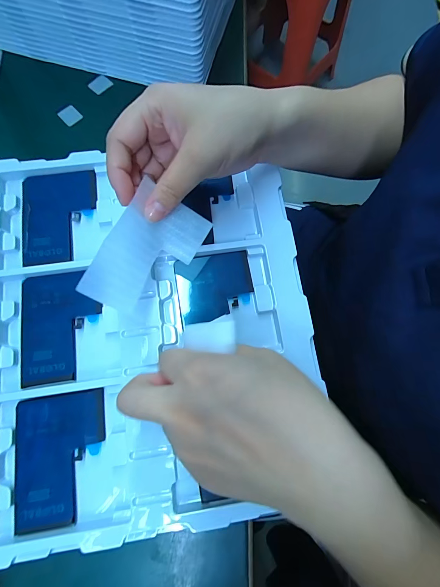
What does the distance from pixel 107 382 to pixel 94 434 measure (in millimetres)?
41

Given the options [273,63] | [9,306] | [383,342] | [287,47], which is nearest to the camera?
[383,342]

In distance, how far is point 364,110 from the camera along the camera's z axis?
0.815 ft

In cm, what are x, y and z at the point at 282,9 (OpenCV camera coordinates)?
(25.0, -112.7, 111.7)

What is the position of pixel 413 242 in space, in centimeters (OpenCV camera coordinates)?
(13.1, -3.5, 19.1)

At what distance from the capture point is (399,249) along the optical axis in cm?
20.0

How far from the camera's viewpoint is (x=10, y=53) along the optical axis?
349 millimetres

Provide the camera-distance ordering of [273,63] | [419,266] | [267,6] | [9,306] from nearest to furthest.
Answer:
[419,266] < [9,306] < [267,6] < [273,63]

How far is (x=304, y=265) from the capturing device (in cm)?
42.3

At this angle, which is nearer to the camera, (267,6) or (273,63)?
(267,6)

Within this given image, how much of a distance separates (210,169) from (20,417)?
0.234 metres

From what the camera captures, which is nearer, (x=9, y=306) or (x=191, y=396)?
(x=191, y=396)

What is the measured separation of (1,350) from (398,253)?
31.3 centimetres

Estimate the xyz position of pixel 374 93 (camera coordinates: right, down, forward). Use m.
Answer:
(0.145, -0.187, 0.263)

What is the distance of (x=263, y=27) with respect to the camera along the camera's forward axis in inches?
44.94

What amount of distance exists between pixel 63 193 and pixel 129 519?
275 millimetres

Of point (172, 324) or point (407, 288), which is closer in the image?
point (407, 288)

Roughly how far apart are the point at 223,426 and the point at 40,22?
44.1 cm

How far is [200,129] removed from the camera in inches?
7.13

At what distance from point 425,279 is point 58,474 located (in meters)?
0.292

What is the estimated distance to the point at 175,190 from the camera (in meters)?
0.196

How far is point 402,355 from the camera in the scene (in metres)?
0.193

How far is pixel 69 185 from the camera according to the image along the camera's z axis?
0.267 meters
